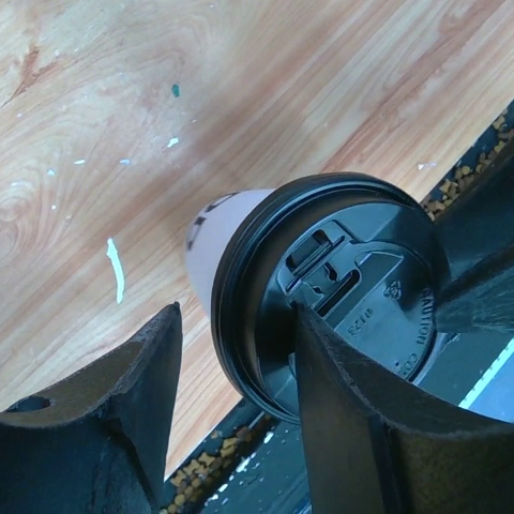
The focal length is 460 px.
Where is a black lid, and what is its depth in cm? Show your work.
Pixel: (332, 248)
Edges: (212, 330), (440, 249)
Size in pixels = √((440 − 212)² + (330 − 249)²) = 242 px
True size ≈ 8.1 cm
Distance from the camera = focal length × true size / size in pixels = 460 × 8.1 / 242 = 15.4 cm
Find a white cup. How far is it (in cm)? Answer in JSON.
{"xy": [215, 224], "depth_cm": 20.3}
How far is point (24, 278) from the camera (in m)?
0.221
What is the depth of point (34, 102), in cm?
20.8
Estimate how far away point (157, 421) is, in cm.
10.2
